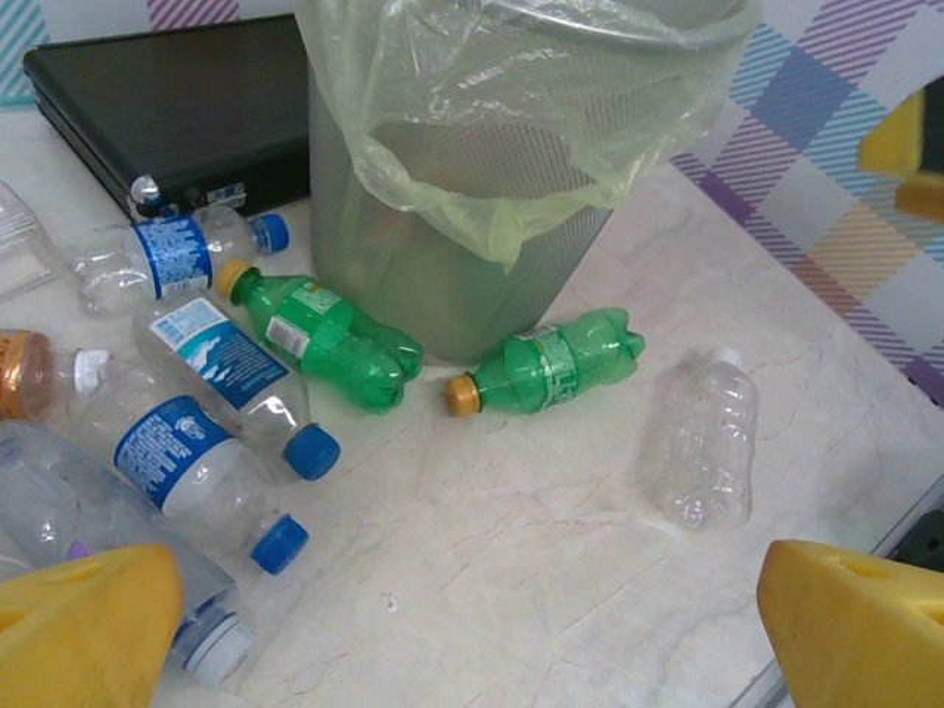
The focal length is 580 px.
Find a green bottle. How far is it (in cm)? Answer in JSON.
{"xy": [539, 369], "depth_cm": 42.3}
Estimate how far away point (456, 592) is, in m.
0.366
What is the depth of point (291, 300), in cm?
39.8
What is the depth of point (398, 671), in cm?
33.1
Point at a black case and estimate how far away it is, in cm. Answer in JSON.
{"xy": [185, 118], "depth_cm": 46.8}
